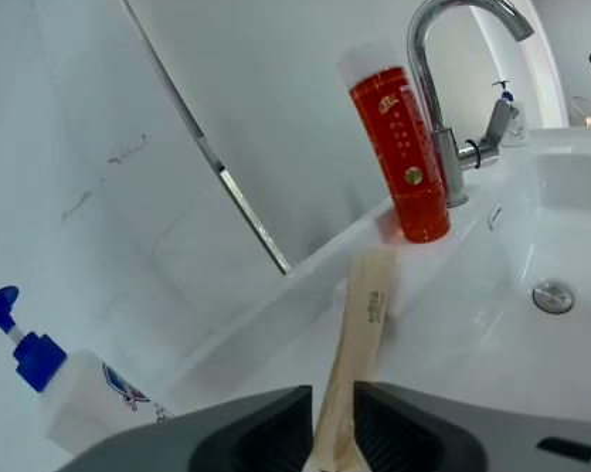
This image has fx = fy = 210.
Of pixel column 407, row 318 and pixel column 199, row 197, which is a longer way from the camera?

The farther one is pixel column 199, row 197.

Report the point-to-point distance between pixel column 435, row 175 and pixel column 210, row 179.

Straight line: 0.218 m.

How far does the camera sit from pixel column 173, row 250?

That's 0.193 m.

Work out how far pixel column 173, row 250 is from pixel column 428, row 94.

Around 0.330 m.

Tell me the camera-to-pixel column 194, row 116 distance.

The camera is 0.332 m from pixel column 194, row 116.

